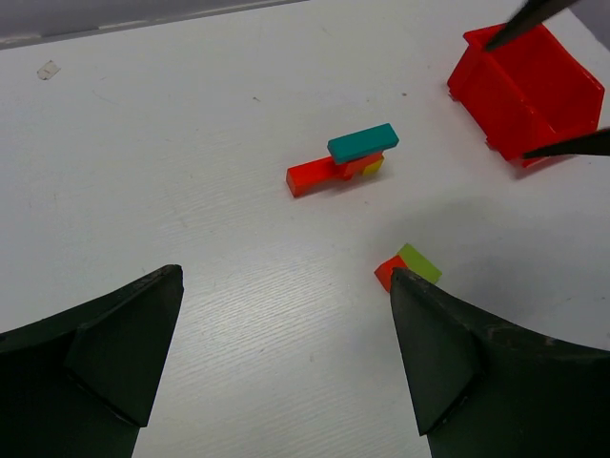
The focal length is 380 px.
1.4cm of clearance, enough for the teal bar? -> No
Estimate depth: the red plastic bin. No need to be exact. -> The depth of the red plastic bin is 44cm.
